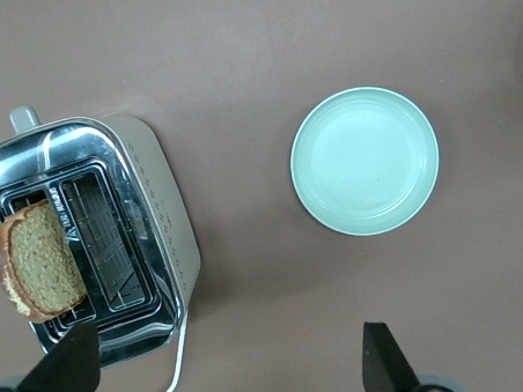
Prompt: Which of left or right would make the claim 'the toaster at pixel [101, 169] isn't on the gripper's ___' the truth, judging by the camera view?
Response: right

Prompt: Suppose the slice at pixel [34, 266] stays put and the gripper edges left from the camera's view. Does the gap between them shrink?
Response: yes

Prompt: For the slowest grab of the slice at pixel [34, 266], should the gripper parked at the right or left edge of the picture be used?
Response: right

